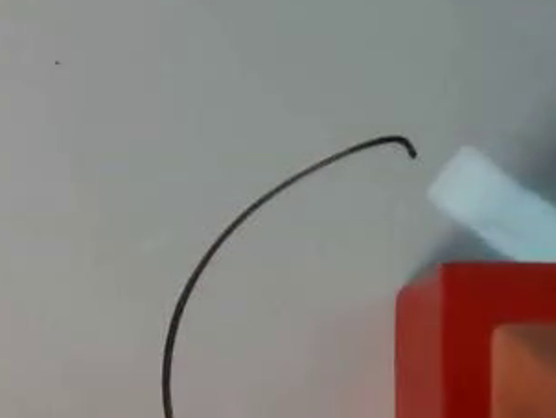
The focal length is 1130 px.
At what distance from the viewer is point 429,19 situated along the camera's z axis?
235 mm

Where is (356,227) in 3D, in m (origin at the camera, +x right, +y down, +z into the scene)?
(0.016, 0.004, 0.227)

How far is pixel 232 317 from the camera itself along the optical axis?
8.79 inches

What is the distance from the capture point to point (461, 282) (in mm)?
169

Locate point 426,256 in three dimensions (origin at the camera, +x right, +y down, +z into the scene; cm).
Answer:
(3.0, 1.0, 22.6)

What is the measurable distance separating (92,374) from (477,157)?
8.8 centimetres

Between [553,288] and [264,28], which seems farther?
[264,28]

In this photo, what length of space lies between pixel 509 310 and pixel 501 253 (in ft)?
0.20

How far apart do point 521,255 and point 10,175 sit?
0.10 meters

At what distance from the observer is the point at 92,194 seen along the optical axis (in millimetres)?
227

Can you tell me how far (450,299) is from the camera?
16.8 cm

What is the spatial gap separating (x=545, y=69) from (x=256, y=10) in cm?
6.2

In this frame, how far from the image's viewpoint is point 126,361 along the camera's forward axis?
0.22 meters

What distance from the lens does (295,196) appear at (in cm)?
22.8

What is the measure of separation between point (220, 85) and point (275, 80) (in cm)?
1.1

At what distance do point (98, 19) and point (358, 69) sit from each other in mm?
54

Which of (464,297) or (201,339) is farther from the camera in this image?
(201,339)

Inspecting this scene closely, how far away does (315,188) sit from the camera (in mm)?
228

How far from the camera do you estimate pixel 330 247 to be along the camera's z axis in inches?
8.89

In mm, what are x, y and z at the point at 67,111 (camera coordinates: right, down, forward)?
(-42, -20, 231)
